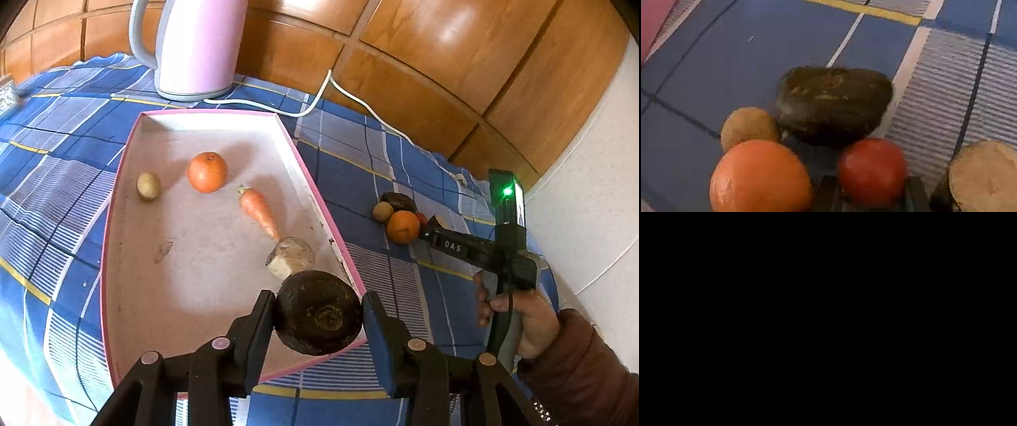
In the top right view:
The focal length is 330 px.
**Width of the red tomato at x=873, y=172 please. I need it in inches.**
1.0 in wide.

